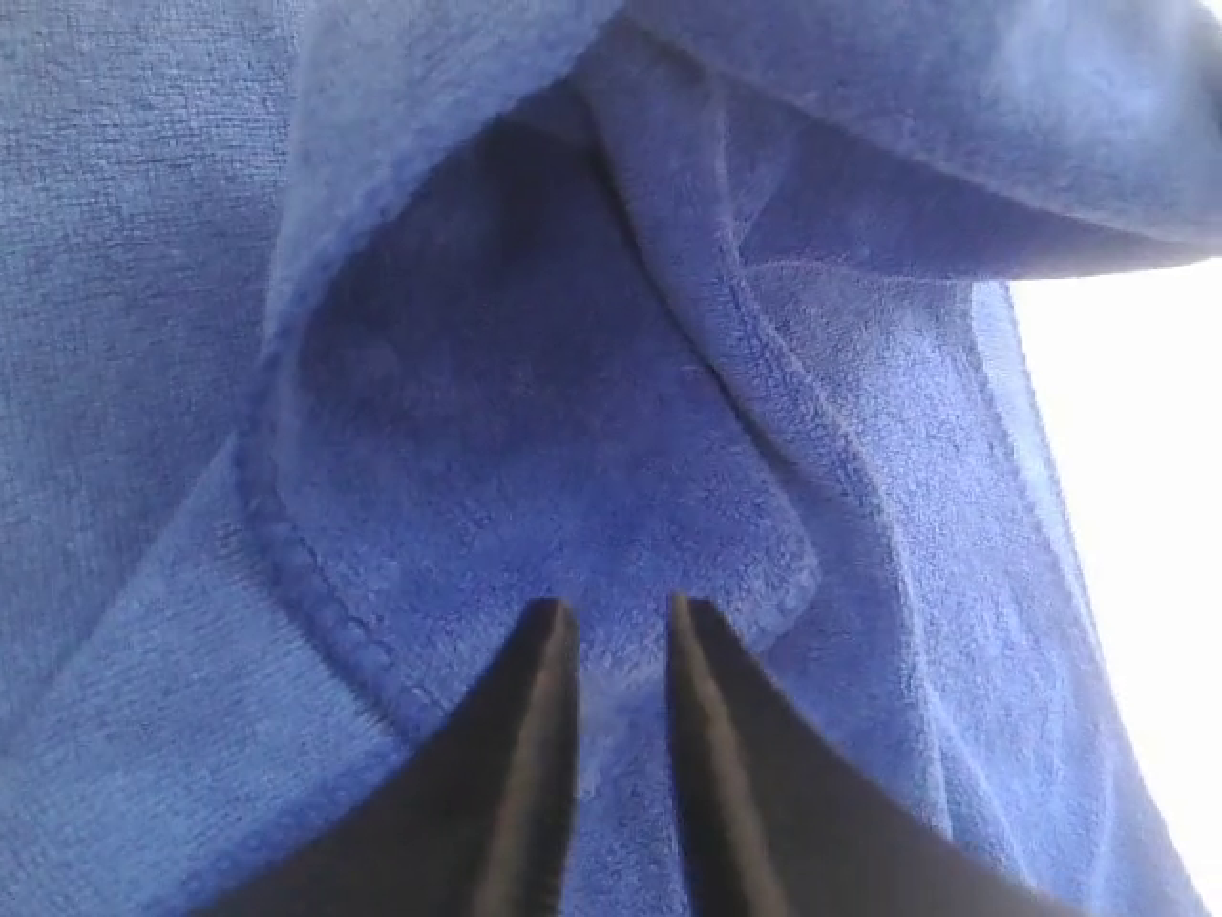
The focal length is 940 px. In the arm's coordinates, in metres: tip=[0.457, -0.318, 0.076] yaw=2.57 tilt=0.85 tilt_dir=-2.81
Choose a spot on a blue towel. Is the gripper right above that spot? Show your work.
Blue towel: pixel (613, 300)
Going straight down, the gripper lands at: (460, 669)
Error right in the image ≈ 0.028 m
Error up in the image ≈ 0.071 m
Image right, in the arm's axes = (cos(yaw), sin(yaw)) = (cos(2.57), sin(2.57)) = (-0.841, 0.541)
Image up, in the arm's axes = (-sin(yaw), cos(yaw)) = (-0.541, -0.841)
Move = error right × image right + error up × image up = 0.028 × (-0.841, 0.541) + 0.071 × (-0.541, -0.841) = (-0.062, -0.045) m
New position = tip + move = (0.457, -0.318) + (-0.062, -0.045) = (0.395, -0.363) m
Distance to move = √((-0.062)² + (-0.045)²) = 0.077 m
Lined up (within 0.02 m)? 0.077 ≥ 0.02, so no
